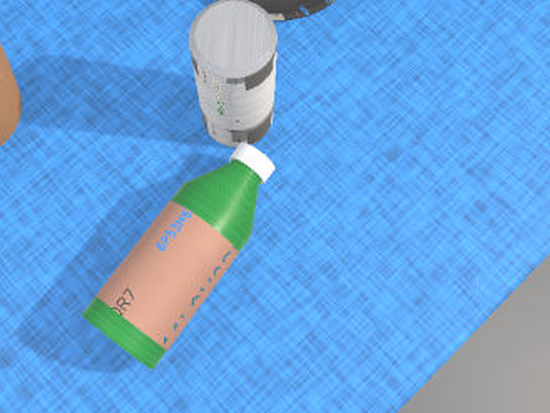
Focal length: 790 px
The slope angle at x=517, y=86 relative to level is 0 degrees.
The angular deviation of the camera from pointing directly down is 15 degrees.
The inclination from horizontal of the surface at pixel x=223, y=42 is 0 degrees.
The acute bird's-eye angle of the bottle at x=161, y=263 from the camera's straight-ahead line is 30 degrees.
